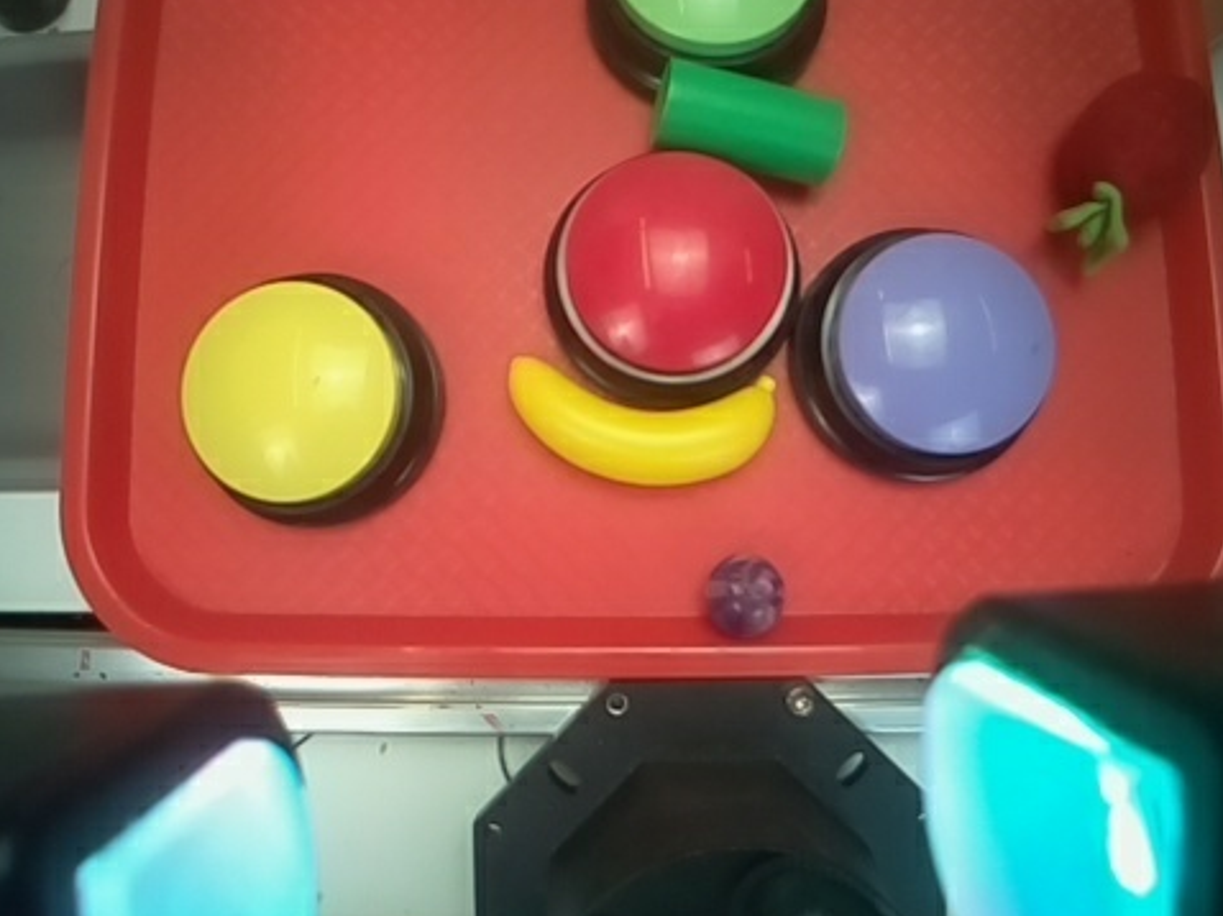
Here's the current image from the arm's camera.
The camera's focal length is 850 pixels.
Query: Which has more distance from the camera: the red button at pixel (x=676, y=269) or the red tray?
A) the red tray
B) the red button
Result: A)
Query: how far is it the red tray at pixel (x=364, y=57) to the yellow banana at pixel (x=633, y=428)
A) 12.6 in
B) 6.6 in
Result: B)
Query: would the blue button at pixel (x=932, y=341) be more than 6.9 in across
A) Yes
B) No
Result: B)
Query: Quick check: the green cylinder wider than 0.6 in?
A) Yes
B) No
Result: A)
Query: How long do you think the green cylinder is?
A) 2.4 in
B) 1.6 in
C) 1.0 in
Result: A)
